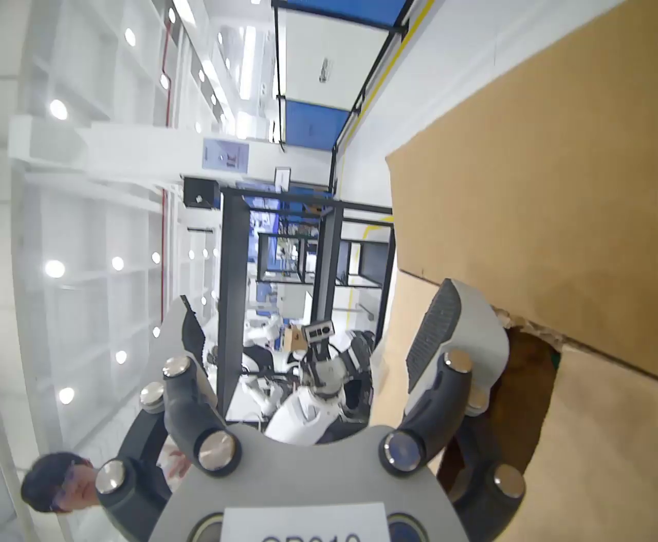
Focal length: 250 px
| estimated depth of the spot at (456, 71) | 131.6 centimetres. |
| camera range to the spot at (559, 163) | 8.9 centimetres. |
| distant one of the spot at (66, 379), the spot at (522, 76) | The spot at (66, 379). |
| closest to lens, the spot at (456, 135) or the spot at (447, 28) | The spot at (456, 135). |
